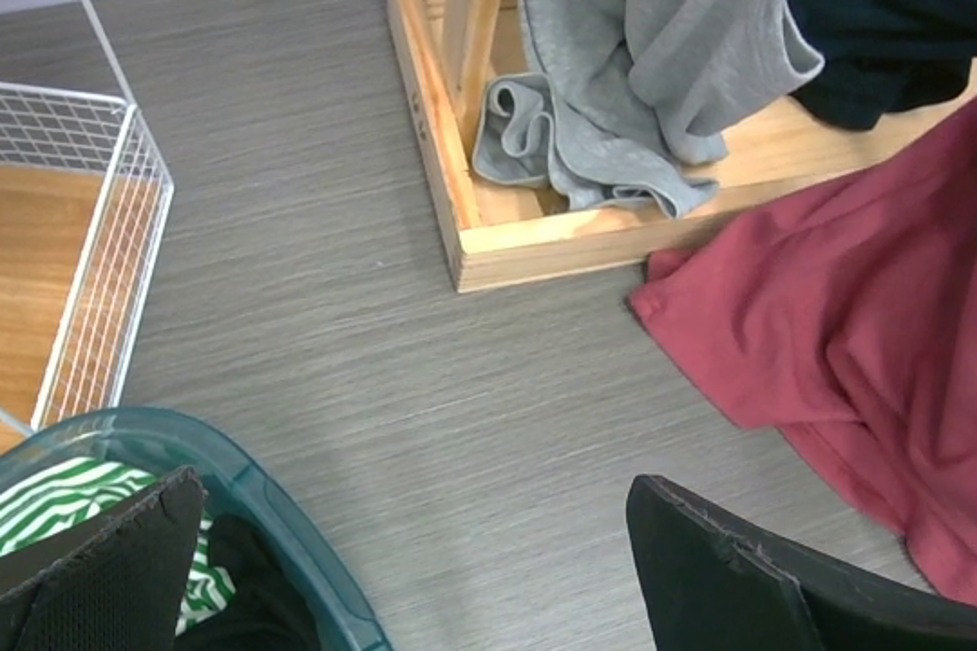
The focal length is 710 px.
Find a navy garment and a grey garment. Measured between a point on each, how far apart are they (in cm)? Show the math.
Navy garment: at (900, 29), depth ≈ 45.9 cm
Grey garment: at (570, 127), depth ≈ 44.4 cm
Difference in the image plane ≈ 23.0 cm
Depth difference = 45.9 - 44.4 = 1.5 cm
Total distance = √(difference in the image plane² + depth difference²) = √(23.0² + 1.5²) = 23.0 cm
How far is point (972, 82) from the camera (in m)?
0.54
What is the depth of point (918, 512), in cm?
41.6
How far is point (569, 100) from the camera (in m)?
0.46
